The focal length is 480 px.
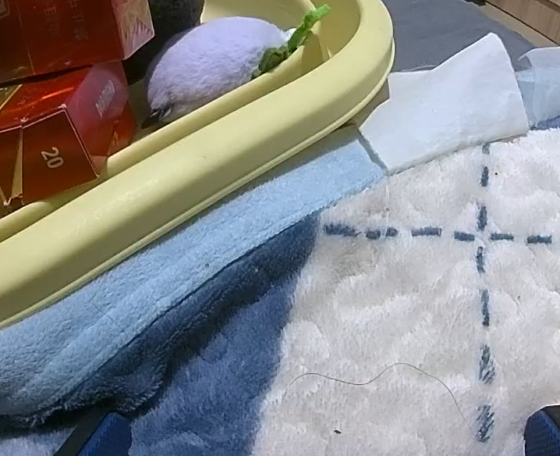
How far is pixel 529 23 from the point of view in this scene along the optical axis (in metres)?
1.502

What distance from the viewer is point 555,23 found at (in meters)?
1.412

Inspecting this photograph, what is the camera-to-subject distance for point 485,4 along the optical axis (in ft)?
5.361

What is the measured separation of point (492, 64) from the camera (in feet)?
0.544
